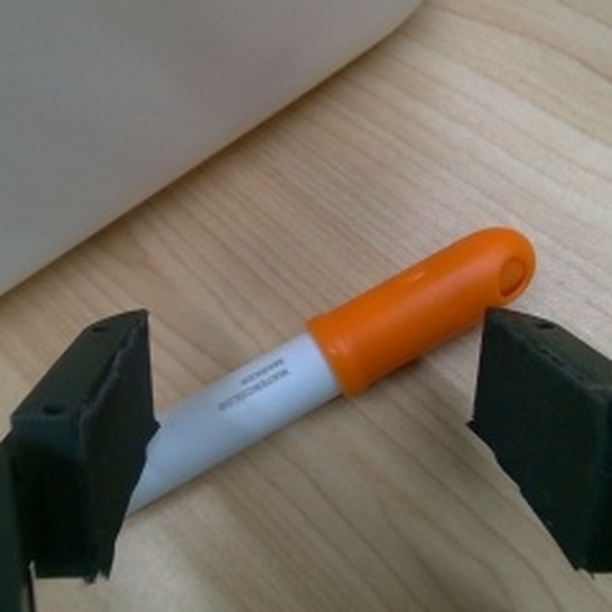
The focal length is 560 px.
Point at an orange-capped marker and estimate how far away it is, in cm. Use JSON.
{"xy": [368, 337], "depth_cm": 10.7}
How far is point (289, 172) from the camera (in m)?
0.135
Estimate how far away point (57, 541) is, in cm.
6.5
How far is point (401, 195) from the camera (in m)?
0.130
